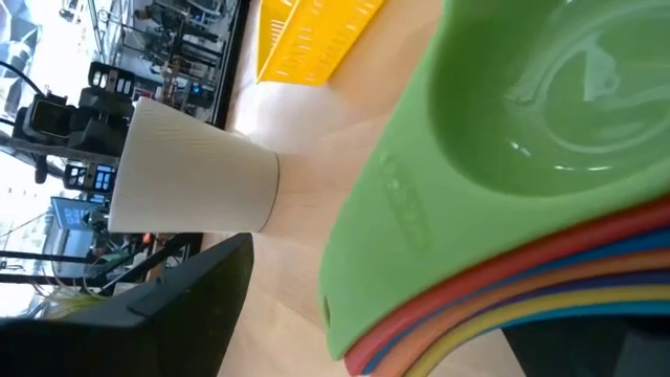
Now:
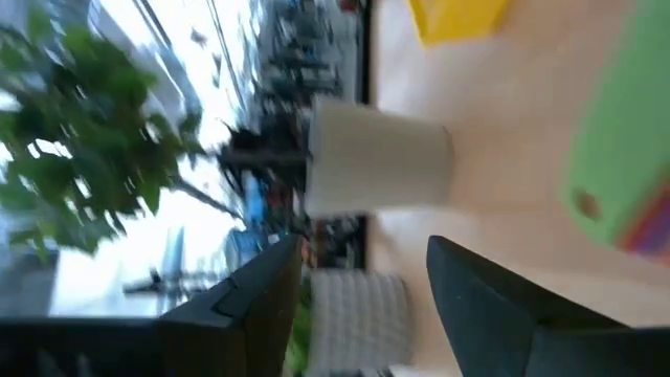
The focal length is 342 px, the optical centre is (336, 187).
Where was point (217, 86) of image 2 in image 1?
[66, 20]
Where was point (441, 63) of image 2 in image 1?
[287, 92]
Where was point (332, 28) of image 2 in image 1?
[226, 1]
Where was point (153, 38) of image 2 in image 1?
out of view
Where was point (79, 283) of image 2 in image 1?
out of view
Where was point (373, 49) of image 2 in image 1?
[244, 47]
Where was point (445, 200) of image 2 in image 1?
[265, 229]
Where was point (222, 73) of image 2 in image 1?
[77, 7]
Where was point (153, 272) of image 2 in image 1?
out of view
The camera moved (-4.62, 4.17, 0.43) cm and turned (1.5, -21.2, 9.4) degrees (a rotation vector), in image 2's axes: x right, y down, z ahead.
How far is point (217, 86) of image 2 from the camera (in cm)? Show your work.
In image 1: (66, 20)
Lens distortion: small
Corrected for the turn = (66, 20) rotated by (-1.5, 21.2, -9.4) degrees = (215, 89)
Shift in y = 89 - 86 = 3 px, too small to triangulate
Estimated depth ≈ 466.9 cm
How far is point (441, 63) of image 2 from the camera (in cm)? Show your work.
In image 1: (287, 92)
Lens distortion: small
Corrected for the turn = (287, 92) rotated by (-1.5, 21.2, -9.4) degrees = (400, 100)
Shift in x = 400 - 441 = -41 px
Pixels from centre = 400 - 336 = 64 px
Depth = (focal length * move right - pixels from centre * move ahead) / shift = (342 * (-4.62) - 64 * 0.43) / (-41) = (-1580.04 - 27.52) / (-41) = -1607.56 / (-41) = 39.2 cm
